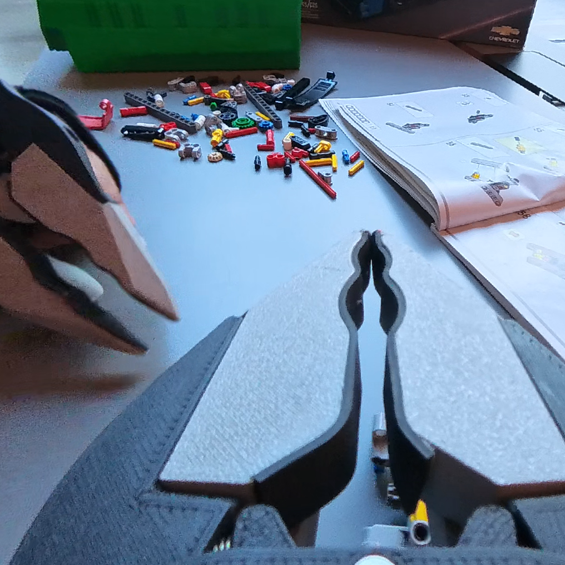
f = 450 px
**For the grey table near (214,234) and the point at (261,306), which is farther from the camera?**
Probably the grey table near (214,234).

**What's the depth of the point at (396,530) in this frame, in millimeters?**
157 millimeters or so.

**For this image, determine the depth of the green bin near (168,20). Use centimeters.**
Close to 55 centimeters.

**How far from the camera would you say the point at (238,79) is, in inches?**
That's 22 inches.

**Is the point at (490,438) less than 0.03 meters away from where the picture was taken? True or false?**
False

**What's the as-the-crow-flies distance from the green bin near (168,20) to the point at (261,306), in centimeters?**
My estimate is 56 centimeters.

